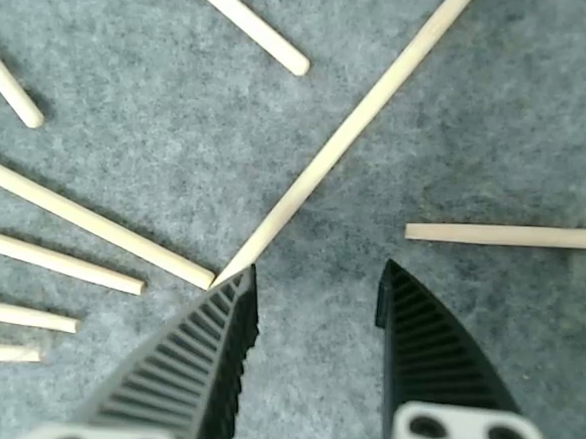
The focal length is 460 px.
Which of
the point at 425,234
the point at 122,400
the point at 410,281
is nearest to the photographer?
the point at 122,400

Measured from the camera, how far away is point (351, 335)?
0.467ft

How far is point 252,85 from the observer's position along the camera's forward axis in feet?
0.451

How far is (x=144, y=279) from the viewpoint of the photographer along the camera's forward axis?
14.7 cm

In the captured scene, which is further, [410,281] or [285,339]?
[285,339]

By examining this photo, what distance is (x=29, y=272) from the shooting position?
150mm

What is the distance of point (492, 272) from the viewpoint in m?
0.136

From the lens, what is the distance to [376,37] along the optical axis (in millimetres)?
133

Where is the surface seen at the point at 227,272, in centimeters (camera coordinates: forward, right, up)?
(14.0, -2.0, -1.6)

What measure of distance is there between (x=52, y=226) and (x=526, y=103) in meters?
0.149

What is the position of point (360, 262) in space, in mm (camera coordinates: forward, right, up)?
(140, 21, -13)

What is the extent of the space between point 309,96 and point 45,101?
0.081m

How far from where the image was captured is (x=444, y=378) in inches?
3.26

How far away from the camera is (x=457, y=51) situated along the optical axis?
13.1 centimetres

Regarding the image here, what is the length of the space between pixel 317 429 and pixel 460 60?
0.398ft

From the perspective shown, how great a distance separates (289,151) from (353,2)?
0.046 metres

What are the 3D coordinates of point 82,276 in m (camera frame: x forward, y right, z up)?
(0.145, -0.066, -0.018)

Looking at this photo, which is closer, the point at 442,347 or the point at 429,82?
the point at 442,347

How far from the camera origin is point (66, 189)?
0.146 metres

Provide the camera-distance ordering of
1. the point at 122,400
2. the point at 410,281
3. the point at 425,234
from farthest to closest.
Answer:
1. the point at 425,234
2. the point at 410,281
3. the point at 122,400

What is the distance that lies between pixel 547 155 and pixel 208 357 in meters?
0.109

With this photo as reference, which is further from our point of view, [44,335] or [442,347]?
[44,335]
